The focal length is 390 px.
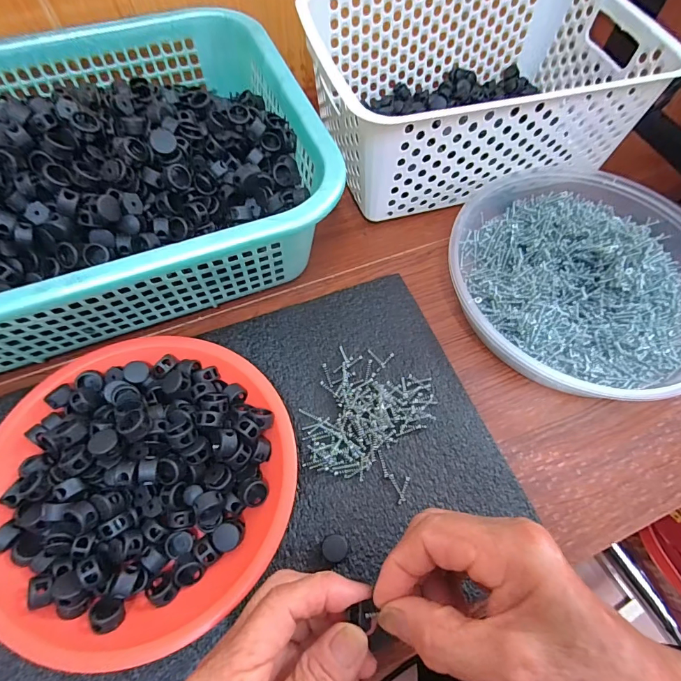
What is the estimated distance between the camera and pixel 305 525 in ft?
0.827

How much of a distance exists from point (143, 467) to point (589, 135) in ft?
1.500

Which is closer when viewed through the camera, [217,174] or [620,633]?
[620,633]

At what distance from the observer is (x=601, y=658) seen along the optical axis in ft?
0.428

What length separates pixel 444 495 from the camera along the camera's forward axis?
0.261m

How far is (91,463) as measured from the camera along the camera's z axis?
23.1 centimetres

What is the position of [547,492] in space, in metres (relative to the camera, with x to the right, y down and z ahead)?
(0.151, 0.112, 0.273)

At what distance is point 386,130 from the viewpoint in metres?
0.308

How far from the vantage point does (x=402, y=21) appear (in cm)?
42.5

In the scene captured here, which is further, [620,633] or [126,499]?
[126,499]

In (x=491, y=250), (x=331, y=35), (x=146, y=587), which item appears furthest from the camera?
(x=331, y=35)

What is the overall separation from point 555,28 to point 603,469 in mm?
469

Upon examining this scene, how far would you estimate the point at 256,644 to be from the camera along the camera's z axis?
0.156 metres

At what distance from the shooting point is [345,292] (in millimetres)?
348

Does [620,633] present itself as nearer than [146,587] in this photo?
Yes

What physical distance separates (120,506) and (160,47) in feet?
1.367

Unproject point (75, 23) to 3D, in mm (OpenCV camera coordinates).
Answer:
(-244, -289, 387)

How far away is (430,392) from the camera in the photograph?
0.976 feet

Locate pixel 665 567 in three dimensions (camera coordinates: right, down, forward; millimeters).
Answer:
(332, 233, 374)

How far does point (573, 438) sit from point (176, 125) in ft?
1.251

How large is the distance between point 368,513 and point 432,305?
18.9 cm

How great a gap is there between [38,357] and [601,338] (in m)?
0.452

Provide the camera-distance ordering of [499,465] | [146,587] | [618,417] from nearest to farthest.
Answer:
[146,587]
[499,465]
[618,417]
